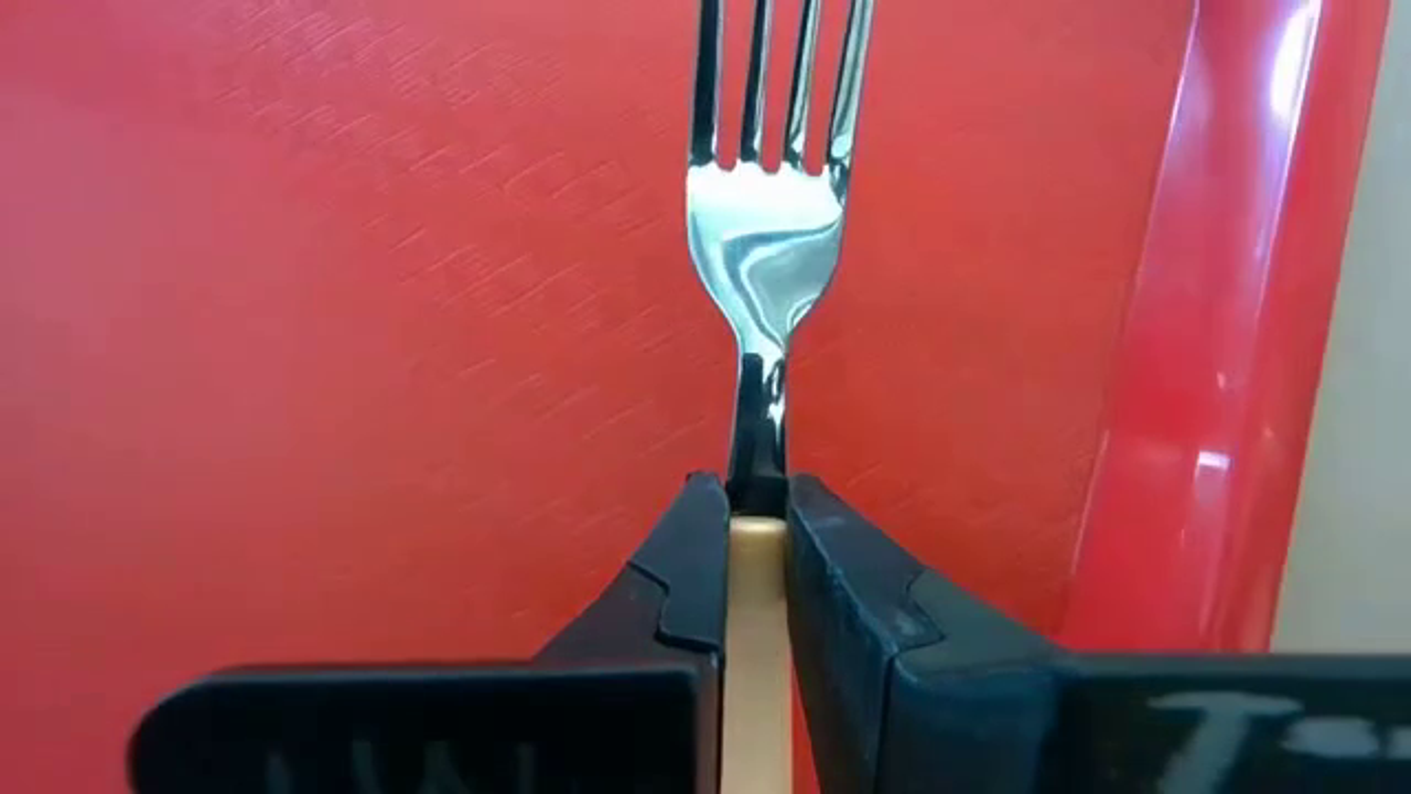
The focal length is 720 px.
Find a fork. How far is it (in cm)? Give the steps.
Location: (761, 217)
Opposite edges: (688, 246), (837, 260)
Size in the image = √((837 - 688)² + (260 - 246)²) = 150 px
Physical size ≈ 2.4 cm
Distance from the camera = focal length · physical size / size in the image = 720 · 2.4 / 150 = 11.5 cm
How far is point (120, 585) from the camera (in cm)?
16.9
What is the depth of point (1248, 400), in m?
0.15
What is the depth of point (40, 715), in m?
0.17
